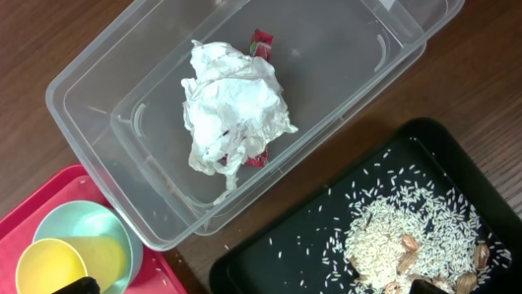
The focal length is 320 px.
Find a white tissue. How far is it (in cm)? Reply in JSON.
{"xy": [234, 105], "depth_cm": 31.2}
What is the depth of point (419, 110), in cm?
33.3
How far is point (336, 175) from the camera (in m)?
0.34
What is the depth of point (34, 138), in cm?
40.1
